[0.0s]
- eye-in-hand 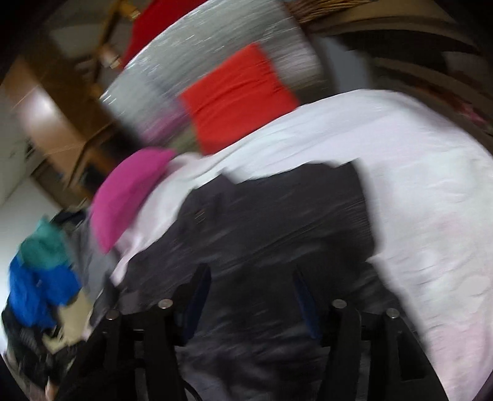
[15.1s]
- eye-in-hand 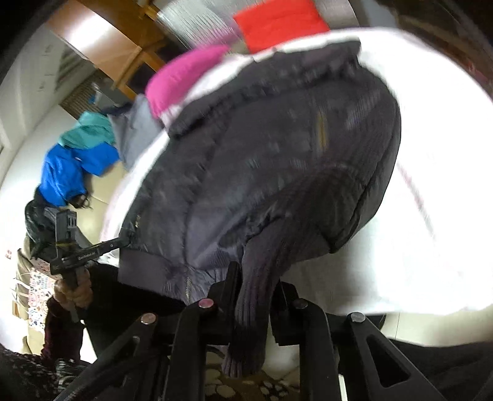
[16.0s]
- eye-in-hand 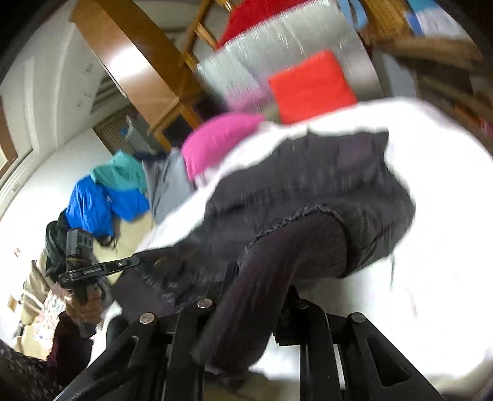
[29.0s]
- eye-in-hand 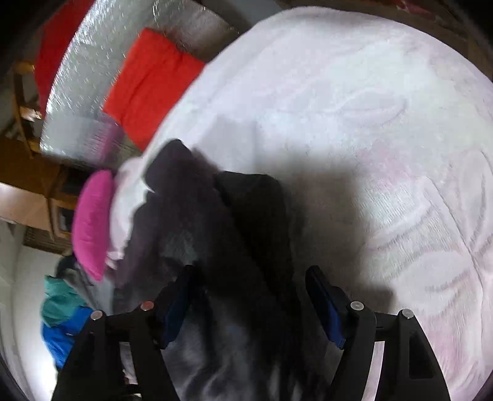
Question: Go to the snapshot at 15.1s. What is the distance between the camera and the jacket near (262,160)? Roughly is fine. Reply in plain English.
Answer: Roughly 20 centimetres from the viewpoint.

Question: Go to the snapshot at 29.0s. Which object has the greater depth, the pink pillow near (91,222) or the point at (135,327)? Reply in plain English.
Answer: I'd go with the pink pillow near (91,222).

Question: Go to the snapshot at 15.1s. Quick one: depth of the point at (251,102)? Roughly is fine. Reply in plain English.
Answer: That's 28 centimetres.

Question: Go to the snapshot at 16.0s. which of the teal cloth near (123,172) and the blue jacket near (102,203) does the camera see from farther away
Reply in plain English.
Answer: The teal cloth is deeper.

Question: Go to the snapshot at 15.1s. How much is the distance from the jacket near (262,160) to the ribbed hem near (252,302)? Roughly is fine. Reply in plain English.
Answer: 16 centimetres

